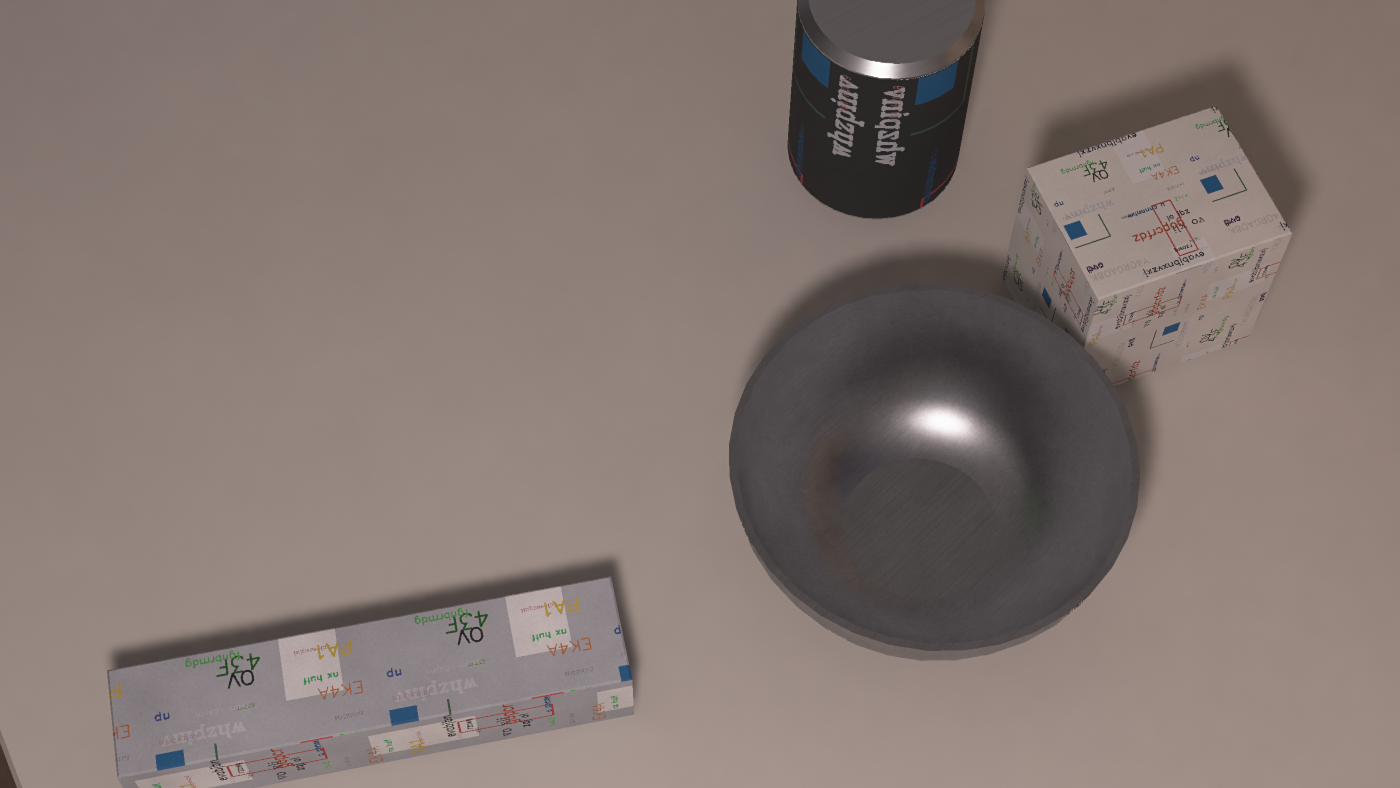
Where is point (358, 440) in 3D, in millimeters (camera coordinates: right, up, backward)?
(-139, -19, -972)

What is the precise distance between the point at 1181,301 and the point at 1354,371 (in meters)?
0.101

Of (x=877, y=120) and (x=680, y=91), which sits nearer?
(x=877, y=120)

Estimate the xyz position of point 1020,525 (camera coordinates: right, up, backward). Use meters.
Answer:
(0.127, -0.052, -0.948)

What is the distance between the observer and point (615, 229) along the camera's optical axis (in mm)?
1020

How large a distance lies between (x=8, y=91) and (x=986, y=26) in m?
0.433

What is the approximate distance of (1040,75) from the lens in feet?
3.475

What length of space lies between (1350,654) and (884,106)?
0.280 metres

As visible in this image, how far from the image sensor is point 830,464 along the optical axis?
0.959 metres

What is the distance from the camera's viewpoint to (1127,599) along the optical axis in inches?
37.03

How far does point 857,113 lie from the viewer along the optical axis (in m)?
0.953

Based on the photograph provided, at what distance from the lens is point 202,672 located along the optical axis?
0.884 m

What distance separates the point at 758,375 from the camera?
914mm

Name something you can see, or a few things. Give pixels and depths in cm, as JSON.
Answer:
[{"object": "bowl", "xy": [933, 471], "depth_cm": 96.2}]

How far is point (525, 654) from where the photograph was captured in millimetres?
888

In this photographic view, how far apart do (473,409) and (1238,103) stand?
0.363 meters

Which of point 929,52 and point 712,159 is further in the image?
point 712,159

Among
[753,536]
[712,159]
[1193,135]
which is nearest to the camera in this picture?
[753,536]
